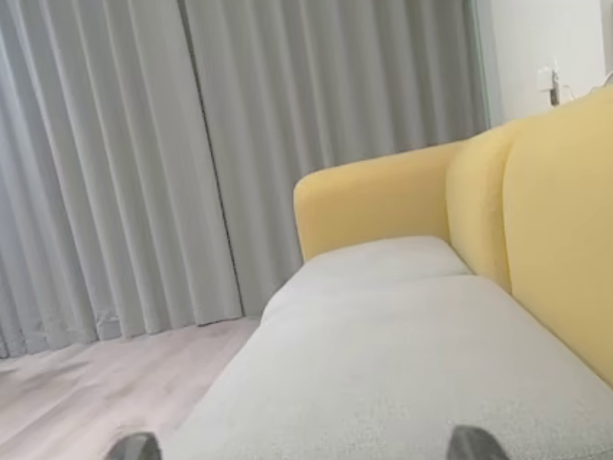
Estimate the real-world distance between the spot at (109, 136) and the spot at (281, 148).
~36.3 inches

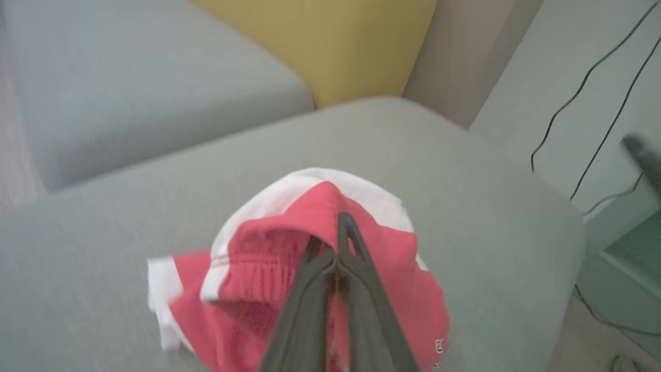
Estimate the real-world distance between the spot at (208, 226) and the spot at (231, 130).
~13.9 inches

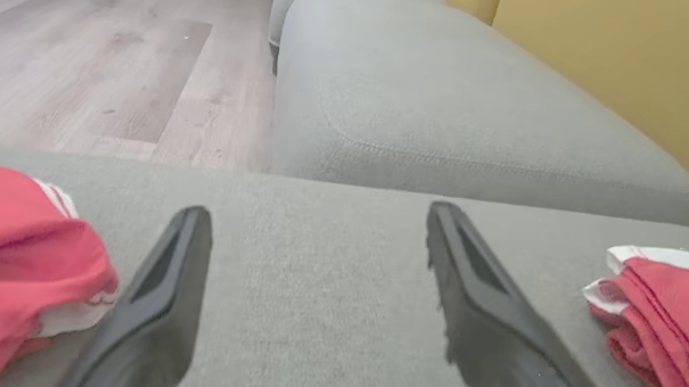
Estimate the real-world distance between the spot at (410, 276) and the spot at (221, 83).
~58.2 inches

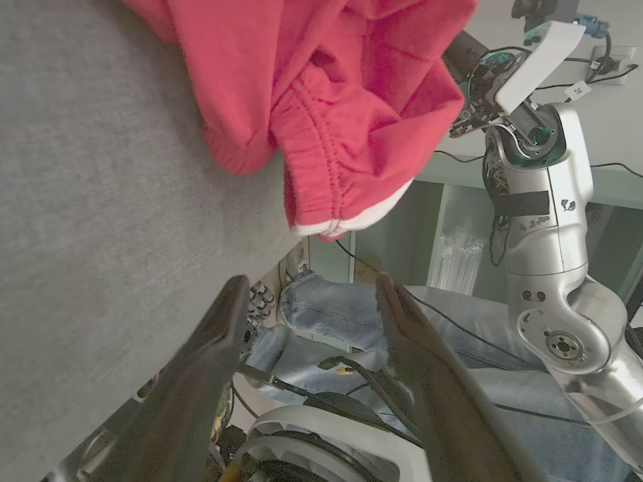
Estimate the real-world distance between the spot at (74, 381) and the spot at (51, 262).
~2.1 inches

